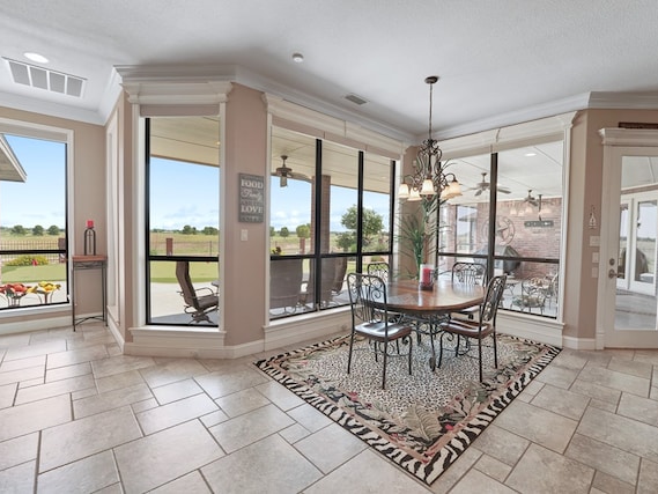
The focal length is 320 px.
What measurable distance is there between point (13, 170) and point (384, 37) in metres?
4.72

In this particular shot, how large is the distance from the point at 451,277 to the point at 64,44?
192 inches

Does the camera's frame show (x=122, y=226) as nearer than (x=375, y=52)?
No

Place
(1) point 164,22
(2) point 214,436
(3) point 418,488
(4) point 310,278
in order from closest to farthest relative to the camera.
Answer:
(3) point 418,488
(2) point 214,436
(1) point 164,22
(4) point 310,278

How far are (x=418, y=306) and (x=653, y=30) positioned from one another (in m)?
2.76

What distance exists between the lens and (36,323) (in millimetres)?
4202

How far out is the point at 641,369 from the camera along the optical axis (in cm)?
300

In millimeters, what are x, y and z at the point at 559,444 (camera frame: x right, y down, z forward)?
(1434, 1229, 1936)

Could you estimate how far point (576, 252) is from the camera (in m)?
3.61

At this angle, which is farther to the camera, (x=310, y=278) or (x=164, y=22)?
(x=310, y=278)

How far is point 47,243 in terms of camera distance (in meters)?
4.35

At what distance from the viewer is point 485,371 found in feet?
9.71

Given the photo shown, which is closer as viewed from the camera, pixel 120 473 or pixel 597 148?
pixel 120 473

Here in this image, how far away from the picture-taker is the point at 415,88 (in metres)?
3.46

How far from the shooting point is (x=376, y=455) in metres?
1.88

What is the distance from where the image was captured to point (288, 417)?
227 centimetres

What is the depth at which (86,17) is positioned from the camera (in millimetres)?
2471

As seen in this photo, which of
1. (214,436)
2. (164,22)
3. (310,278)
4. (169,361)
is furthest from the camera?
(310,278)

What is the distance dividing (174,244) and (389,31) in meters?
2.86

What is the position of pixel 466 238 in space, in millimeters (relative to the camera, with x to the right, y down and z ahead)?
(2083, -124, 4754)

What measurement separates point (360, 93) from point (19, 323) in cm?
496

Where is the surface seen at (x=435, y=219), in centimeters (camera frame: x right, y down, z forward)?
(164, -43, 486)

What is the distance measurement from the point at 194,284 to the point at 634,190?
16.5 feet
